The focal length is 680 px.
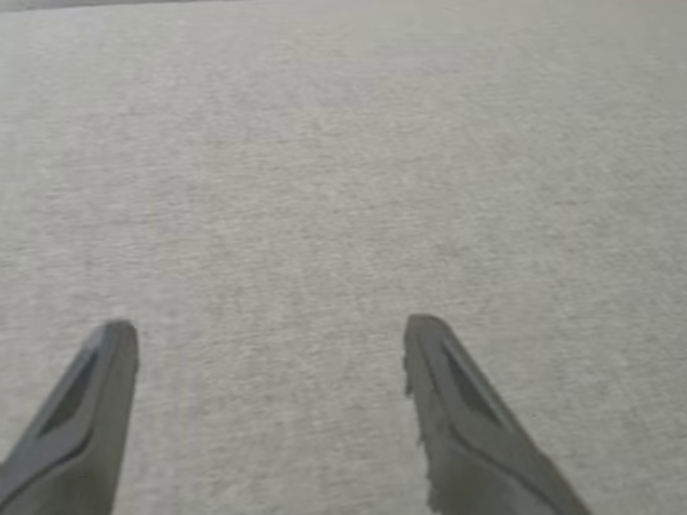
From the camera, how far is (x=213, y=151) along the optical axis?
0.742 feet

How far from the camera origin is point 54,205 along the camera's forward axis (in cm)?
19.9

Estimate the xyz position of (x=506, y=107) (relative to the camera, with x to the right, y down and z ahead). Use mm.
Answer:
(61, -57, 266)

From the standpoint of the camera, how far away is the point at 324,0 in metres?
0.356

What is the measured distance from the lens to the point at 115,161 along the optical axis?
0.715ft

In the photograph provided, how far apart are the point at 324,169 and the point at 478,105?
7.5cm

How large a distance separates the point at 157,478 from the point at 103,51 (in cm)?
20.8

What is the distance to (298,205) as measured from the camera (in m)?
0.209

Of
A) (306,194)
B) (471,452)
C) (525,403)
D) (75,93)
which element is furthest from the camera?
(75,93)

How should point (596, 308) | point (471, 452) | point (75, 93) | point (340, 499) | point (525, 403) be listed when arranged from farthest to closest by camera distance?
point (75, 93)
point (596, 308)
point (525, 403)
point (340, 499)
point (471, 452)

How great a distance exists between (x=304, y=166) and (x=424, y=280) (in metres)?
0.060

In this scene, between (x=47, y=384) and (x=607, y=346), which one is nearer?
(x=47, y=384)

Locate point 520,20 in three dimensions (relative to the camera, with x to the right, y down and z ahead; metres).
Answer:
(0.086, -0.117, 0.349)

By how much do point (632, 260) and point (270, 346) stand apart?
111mm

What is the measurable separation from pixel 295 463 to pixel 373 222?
8.4cm

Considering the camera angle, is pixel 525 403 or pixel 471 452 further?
pixel 525 403

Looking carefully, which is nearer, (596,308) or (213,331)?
(213,331)

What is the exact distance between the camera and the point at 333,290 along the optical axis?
18.4 cm

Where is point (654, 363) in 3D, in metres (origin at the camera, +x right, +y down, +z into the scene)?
(0.078, 0.027, 0.180)

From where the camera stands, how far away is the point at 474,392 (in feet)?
0.288

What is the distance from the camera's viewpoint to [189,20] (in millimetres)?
320

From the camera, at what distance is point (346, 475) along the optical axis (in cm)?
14.7

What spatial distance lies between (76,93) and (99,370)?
195 mm
